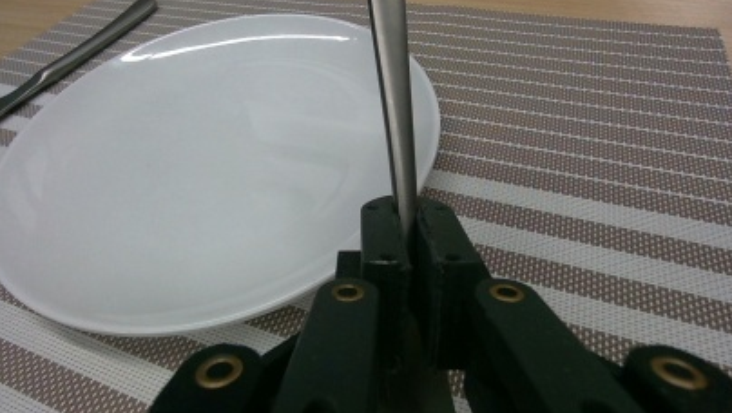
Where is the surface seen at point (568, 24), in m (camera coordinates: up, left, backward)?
(0.114, -0.126, -0.243)

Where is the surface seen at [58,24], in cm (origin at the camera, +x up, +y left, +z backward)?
(14.1, 23.7, -30.1)

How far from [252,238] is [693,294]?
159 millimetres

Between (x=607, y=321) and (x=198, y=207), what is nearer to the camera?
(x=607, y=321)

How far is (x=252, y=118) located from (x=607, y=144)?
6.78 inches

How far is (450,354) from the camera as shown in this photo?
7.7 centimetres

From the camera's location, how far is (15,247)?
149 millimetres

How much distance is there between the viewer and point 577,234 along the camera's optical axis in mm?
151

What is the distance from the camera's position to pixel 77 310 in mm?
128

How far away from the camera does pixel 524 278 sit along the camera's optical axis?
0.465ft

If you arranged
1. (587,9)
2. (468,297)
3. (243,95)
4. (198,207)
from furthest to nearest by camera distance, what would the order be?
1. (587,9)
2. (243,95)
3. (198,207)
4. (468,297)

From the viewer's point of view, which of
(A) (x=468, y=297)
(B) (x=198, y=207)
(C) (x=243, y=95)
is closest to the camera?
(A) (x=468, y=297)

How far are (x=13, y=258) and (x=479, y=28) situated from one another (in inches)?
10.35

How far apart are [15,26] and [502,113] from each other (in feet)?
1.220

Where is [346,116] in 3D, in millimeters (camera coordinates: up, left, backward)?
(45, 9, -195)

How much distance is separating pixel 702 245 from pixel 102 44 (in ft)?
1.160

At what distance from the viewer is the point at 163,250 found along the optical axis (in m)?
0.157

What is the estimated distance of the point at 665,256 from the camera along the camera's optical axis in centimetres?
14.2

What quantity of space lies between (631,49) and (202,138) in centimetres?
24.2

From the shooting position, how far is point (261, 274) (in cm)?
14.1

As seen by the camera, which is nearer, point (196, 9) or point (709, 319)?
point (709, 319)

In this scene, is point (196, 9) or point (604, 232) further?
point (196, 9)

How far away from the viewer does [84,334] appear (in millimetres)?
143
